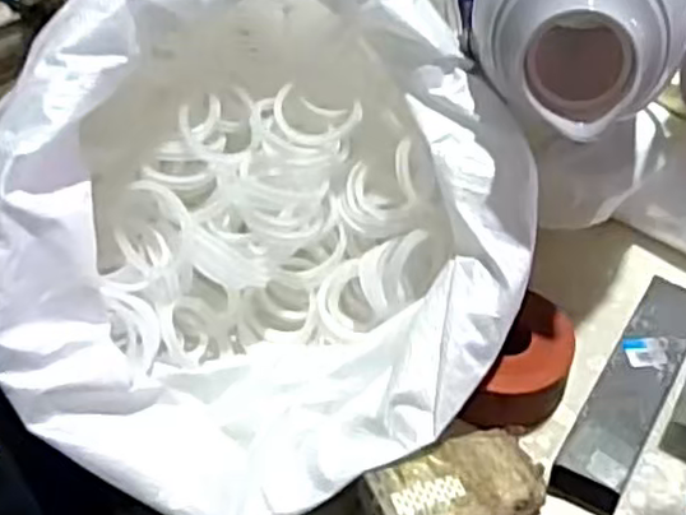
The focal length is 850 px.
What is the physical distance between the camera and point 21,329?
512 mm

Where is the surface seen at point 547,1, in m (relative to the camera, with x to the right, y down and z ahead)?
(0.127, -0.159, 0.517)

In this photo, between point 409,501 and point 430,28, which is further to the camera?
point 430,28

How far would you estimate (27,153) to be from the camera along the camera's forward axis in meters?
0.50

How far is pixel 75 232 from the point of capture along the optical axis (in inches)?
20.78

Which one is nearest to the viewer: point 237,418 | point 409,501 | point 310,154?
point 409,501

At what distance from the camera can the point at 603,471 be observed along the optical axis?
535 millimetres

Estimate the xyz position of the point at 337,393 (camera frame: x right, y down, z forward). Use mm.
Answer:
(-3, 88, 557)

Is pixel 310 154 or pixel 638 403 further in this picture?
pixel 310 154

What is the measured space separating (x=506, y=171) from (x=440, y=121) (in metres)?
0.06

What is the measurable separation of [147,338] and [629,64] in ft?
1.17

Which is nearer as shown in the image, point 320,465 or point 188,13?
point 320,465

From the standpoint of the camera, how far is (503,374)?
0.57m

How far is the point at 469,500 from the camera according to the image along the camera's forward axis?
51.2 cm

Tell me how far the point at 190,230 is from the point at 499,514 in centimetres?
27.7

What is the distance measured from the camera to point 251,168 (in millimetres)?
635

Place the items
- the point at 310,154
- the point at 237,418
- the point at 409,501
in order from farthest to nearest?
the point at 310,154 > the point at 237,418 > the point at 409,501

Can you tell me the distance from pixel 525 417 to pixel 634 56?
25.6 cm

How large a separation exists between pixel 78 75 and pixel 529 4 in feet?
0.90

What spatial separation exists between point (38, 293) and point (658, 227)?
0.48m

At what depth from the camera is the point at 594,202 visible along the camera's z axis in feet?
2.10

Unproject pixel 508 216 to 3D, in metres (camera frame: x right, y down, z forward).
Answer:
(0.109, -0.027, 0.555)

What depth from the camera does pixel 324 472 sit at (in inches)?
20.50
